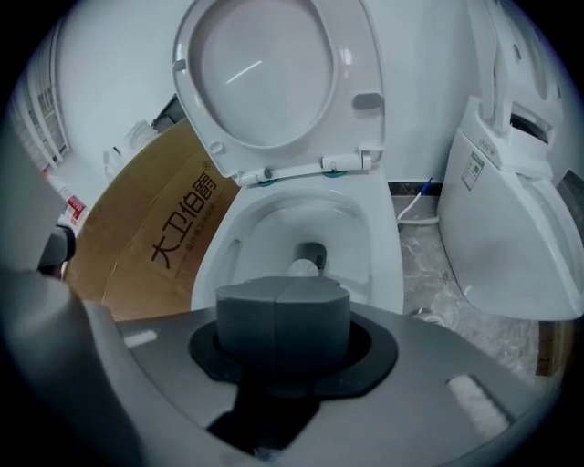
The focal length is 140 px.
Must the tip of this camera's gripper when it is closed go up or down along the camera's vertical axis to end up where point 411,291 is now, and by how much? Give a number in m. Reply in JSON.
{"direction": "down", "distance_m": 0.167}

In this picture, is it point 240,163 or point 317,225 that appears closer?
point 240,163

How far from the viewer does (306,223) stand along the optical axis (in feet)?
1.173

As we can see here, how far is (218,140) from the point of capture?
0.239 m

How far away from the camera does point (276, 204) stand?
0.332 metres

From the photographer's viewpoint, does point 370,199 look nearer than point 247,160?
Yes

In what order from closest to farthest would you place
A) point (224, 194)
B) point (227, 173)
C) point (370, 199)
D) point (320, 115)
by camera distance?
point (320, 115), point (370, 199), point (227, 173), point (224, 194)

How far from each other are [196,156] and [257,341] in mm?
558

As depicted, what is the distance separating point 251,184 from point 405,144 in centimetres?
59.3

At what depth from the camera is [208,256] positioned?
26.3cm

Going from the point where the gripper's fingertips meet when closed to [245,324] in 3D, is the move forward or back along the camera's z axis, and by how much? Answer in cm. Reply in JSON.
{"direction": "back", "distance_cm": 4.7}

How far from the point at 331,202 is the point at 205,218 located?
0.422 metres

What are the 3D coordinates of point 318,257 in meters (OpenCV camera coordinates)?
(0.082, 0.089, 0.462)

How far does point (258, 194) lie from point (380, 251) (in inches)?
10.98

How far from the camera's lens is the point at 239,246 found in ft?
1.047

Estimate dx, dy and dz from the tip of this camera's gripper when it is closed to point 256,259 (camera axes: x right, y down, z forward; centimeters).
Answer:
(-9.4, 2.0, 24.5)

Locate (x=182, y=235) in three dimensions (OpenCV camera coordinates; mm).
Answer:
(-353, 13, 359)

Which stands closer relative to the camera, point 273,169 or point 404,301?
point 273,169

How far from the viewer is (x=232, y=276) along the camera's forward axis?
0.958 ft

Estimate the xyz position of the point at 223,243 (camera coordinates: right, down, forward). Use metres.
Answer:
(-0.155, 0.025, 0.277)

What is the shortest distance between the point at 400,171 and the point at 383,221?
537 millimetres

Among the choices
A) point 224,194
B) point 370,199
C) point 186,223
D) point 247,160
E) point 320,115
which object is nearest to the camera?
point 320,115

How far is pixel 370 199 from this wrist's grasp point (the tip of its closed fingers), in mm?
194

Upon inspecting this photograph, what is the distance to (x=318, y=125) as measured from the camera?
0.182 m

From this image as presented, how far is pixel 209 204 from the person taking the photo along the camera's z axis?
0.449 meters

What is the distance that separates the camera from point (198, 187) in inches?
15.97

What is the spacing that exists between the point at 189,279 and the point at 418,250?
0.860 m
